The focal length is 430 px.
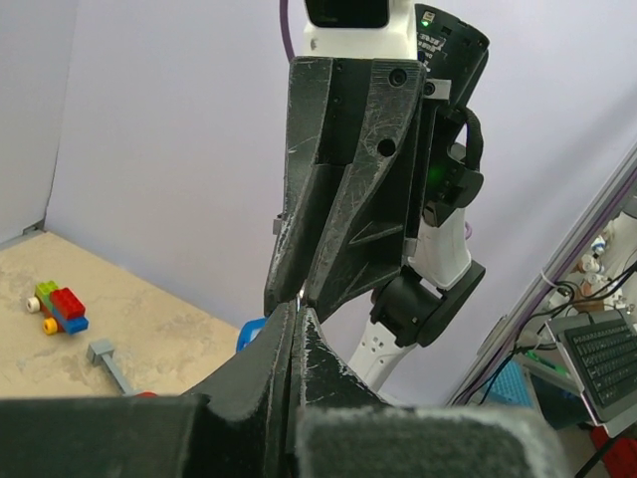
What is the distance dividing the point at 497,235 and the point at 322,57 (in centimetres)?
67.9

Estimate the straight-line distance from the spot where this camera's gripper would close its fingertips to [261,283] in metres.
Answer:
0.813

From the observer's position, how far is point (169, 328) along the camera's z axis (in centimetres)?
88.7

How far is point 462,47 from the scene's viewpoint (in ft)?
0.850

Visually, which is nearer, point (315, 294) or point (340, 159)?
point (315, 294)

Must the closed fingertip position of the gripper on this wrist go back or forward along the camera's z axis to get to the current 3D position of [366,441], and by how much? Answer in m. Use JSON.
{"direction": "back", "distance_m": 0.116}

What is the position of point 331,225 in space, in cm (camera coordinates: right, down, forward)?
(0.5, -0.5, 16.8)

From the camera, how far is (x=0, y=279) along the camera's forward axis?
32.27 inches

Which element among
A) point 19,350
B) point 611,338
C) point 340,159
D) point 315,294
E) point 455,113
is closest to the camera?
point 315,294

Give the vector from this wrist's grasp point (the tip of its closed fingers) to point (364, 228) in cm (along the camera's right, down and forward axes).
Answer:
(2.8, -3.0, 4.3)

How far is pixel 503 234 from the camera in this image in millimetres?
784

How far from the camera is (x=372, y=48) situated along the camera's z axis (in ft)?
0.656

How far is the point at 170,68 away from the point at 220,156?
7.53 inches

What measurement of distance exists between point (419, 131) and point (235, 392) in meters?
0.172

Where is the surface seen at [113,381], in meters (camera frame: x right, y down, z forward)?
(-0.350, 0.244, 0.725)

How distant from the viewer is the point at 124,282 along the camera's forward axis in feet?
3.126

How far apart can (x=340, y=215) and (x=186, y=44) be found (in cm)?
77.4

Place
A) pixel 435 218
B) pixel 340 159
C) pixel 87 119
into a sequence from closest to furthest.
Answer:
pixel 340 159 → pixel 435 218 → pixel 87 119

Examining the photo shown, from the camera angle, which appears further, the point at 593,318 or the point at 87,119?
the point at 87,119

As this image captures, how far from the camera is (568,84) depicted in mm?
678

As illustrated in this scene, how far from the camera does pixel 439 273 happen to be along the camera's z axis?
0.511 metres

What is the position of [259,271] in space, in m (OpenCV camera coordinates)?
(-0.130, 0.071, 0.939)

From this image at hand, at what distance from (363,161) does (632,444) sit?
3036 millimetres

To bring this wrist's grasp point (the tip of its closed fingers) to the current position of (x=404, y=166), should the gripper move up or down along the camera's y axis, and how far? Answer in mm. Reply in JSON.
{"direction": "up", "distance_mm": 59}

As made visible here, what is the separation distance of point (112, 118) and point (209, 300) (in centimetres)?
44.4

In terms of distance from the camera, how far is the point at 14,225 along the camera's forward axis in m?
0.935

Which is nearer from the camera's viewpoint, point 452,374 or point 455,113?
point 455,113
